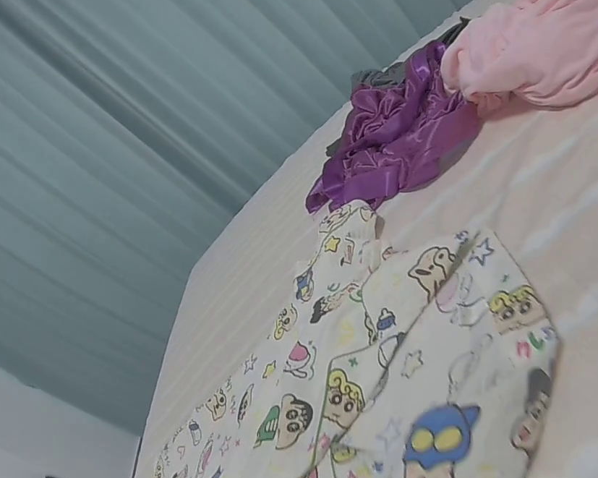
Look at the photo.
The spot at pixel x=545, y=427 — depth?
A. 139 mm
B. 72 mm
A
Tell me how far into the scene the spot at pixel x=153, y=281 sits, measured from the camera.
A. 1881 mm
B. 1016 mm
A
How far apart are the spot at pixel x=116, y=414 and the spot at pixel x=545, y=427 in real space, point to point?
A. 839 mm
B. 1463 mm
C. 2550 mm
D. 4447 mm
C
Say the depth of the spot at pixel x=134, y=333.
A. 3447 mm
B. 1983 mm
B
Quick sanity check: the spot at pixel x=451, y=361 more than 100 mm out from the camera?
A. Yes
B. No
A
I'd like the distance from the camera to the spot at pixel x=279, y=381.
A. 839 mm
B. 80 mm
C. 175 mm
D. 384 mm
D
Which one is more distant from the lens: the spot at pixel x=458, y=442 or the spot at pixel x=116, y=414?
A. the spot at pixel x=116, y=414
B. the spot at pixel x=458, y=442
A
